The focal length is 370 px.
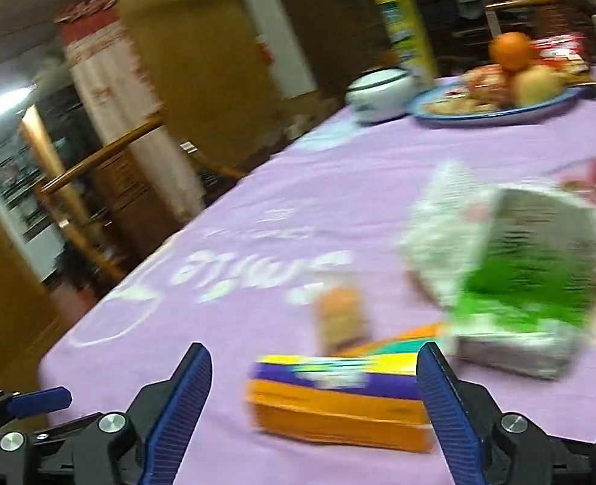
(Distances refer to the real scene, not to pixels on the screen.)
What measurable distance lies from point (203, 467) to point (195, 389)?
124mm

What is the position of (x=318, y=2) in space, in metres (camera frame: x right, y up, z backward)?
(0.115, 1.598, -2.110)

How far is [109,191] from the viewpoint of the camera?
3.481 feet

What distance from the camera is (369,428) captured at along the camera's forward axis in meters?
0.158

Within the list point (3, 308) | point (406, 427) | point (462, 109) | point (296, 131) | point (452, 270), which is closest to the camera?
point (406, 427)

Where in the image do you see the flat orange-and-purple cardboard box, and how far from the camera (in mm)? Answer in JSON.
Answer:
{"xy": [344, 402], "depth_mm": 165}

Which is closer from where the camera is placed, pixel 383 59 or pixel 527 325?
pixel 527 325

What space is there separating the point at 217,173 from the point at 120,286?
2.653 ft

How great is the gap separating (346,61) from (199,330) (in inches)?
94.66

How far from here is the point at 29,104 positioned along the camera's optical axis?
2.938 m

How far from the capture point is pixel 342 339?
8.78 inches

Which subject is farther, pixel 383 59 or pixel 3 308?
pixel 383 59

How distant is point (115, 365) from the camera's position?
30.9cm

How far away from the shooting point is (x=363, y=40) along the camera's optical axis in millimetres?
2334

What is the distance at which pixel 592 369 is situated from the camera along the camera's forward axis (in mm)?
140

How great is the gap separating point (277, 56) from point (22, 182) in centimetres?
388.8

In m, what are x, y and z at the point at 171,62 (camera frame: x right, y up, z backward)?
(-0.751, 1.057, -1.929)

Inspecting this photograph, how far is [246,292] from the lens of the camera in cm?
33.7
